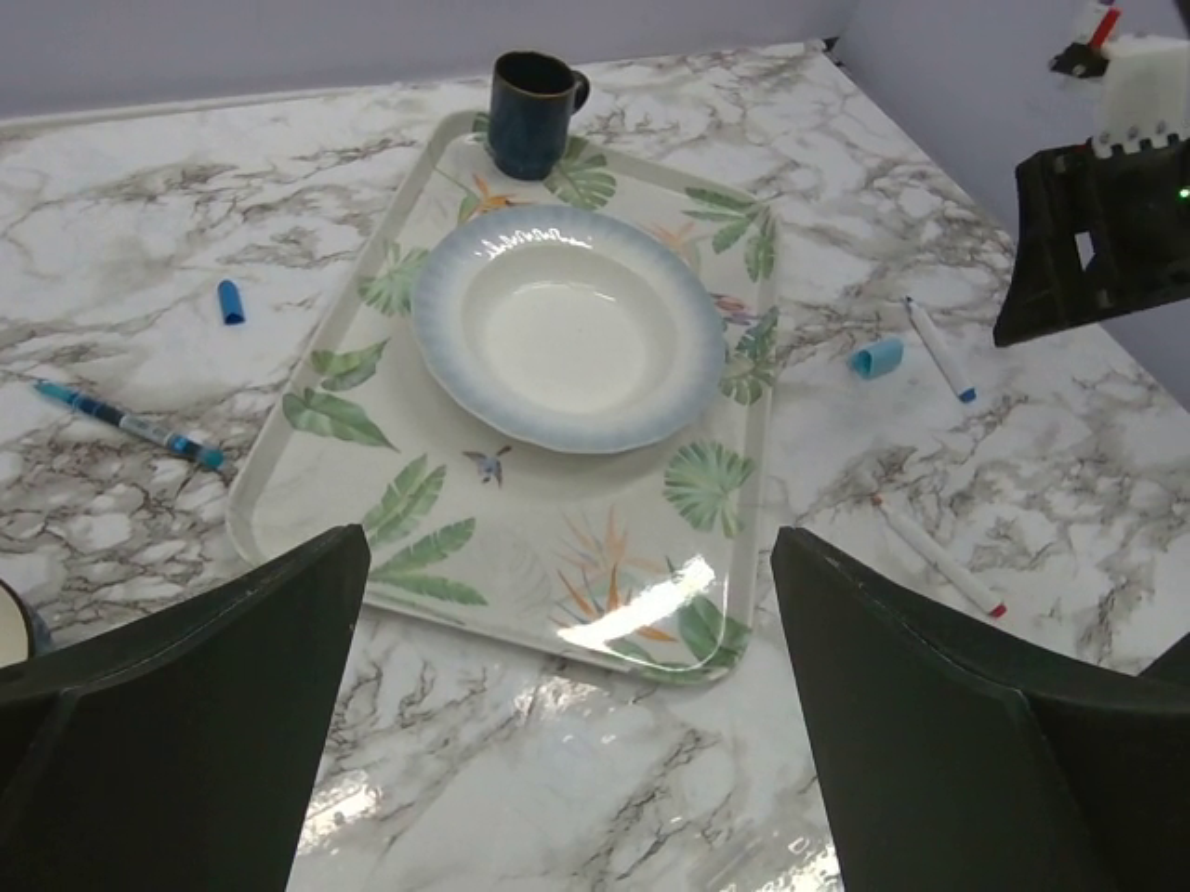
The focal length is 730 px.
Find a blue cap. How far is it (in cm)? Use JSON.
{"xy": [874, 361], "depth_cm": 56.6}
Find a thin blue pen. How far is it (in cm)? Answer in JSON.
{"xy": [84, 404], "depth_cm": 42.3}
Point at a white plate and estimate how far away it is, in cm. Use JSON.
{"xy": [564, 326], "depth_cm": 51.3}
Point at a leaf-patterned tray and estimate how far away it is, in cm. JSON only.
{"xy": [614, 562], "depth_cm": 44.3}
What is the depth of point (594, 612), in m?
0.424
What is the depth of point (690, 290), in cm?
51.9
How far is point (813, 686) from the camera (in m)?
0.125
